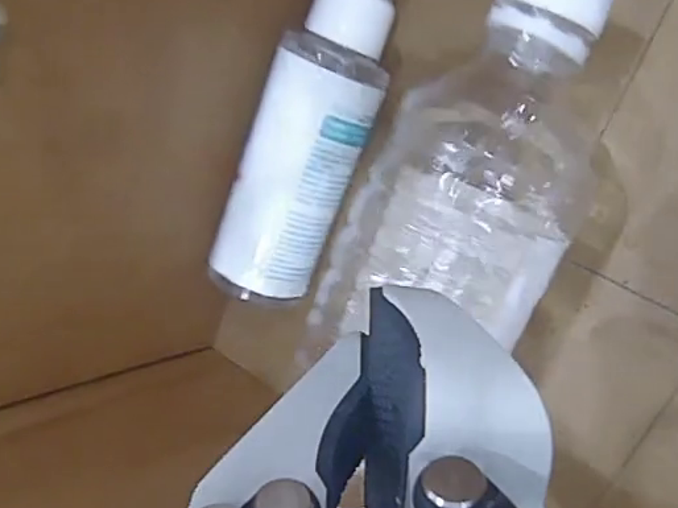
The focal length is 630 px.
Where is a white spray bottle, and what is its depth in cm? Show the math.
Pixel: (313, 127)
Edge pixels: (265, 83), (377, 120)
Size in the image = sqrt((377 - 265)**2 + (120 - 83)**2) = 118 px
Physical size ~ 3.9 cm
Distance from the camera = focal length * physical size / size in the image = 630 * 3.9 / 118 = 20.8 cm
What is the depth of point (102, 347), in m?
0.233
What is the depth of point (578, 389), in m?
0.216
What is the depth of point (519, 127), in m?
0.184
